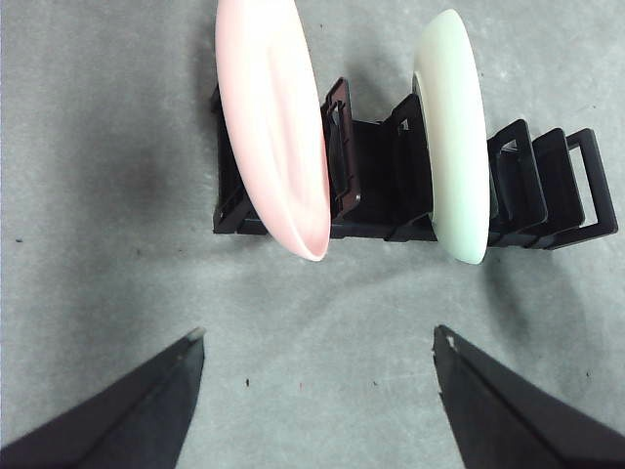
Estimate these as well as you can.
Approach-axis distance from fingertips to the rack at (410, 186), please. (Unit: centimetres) I'd say 28.5 cm.
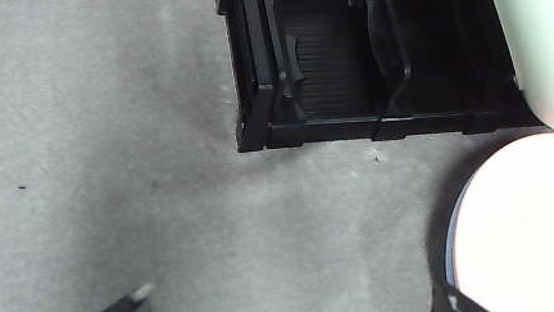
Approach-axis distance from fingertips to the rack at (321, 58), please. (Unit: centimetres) I'd say 30.1 cm.
